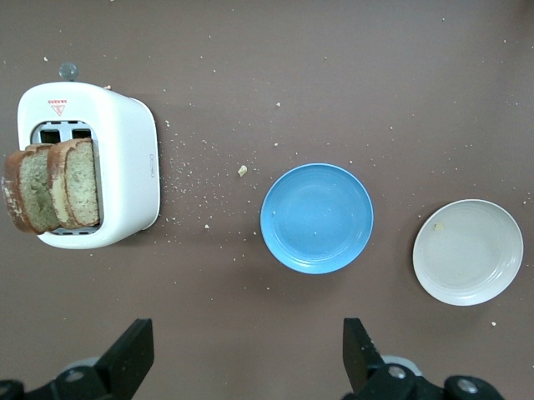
In the direction the fingers point, how far is the toaster ahead of the jaws? Tell me briefly. Approx. 25.9 cm.
Which ways, and how much each, should the gripper shift so its fingertips land on the slice near (x=71, y=160)? Answer in a sentence. It needs 21.9 cm left, 9.4 cm up and 21.4 cm forward.
Looking down from my wrist, is the toaster off to my left? Yes or no? yes
